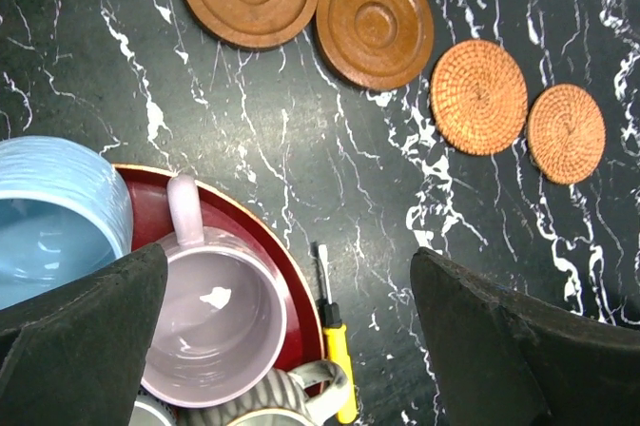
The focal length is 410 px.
> With y pointing up, when moving the mouse from the mauve cup seen at column 216, row 317 to the light blue cup seen at column 12, row 227, is the vertical offset negative or positive?
positive
> Moving the center of a region of interest from the mauve cup seen at column 216, row 317 over to the light blue cup seen at column 12, row 227, is the horizontal move to the left or right?
left
> To avoid crossing, the arm entering from the image's left edge should take which object, the light blue cup seen at column 12, row 227 or the mauve cup seen at column 216, row 317?
the light blue cup
